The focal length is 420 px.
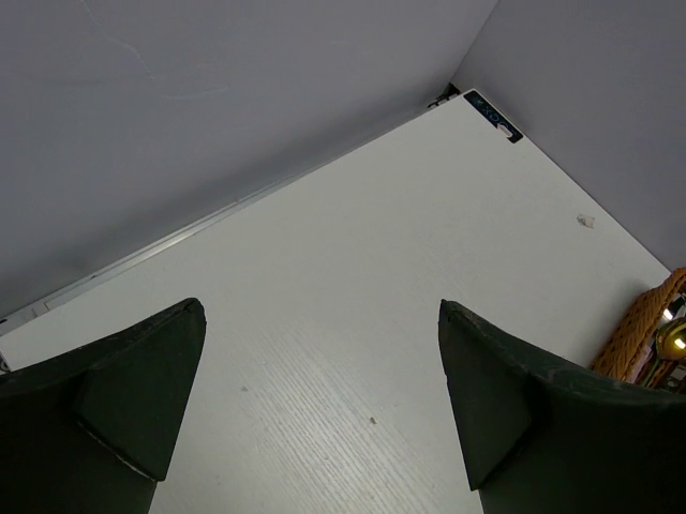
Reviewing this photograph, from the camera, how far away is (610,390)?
2.75 inches

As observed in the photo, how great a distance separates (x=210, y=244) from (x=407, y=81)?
0.36 metres

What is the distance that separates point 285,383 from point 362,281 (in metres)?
0.14

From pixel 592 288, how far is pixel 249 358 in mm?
443

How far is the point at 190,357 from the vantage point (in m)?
0.14

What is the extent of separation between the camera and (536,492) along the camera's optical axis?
0.08 m

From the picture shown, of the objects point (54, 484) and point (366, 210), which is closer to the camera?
point (54, 484)

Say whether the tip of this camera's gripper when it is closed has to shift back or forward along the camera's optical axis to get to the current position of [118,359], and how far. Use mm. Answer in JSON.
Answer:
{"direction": "back", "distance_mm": 58}

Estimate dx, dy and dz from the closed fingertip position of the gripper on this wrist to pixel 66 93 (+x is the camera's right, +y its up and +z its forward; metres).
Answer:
(-0.161, 0.120, 0.108)

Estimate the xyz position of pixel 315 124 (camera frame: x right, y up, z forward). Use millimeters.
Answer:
(-23, 162, 499)

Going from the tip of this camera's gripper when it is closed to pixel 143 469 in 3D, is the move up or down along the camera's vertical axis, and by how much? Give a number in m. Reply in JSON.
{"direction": "down", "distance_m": 0.035}

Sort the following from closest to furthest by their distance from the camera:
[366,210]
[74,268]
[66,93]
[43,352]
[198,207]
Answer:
1. [66,93]
2. [43,352]
3. [74,268]
4. [198,207]
5. [366,210]

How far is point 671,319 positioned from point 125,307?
2.020ft

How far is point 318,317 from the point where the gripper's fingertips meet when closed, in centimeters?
27.3

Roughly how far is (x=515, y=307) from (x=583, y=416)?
464 mm

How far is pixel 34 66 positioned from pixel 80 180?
3.99 inches

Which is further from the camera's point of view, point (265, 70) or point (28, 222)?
point (265, 70)

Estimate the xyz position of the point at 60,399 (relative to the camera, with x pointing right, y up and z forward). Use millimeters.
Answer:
(-48, -24, 73)

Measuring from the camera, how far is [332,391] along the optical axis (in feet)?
1.27

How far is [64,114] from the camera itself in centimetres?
26.7

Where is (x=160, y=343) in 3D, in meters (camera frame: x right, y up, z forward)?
(-0.047, -0.022, 0.113)

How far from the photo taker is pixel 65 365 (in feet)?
0.28

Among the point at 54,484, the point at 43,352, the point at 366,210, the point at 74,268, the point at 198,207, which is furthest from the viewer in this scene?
the point at 366,210

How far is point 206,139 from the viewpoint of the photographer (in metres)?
0.38

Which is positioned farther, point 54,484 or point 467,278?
point 467,278

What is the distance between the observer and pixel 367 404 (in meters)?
0.39

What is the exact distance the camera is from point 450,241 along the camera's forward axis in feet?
1.68
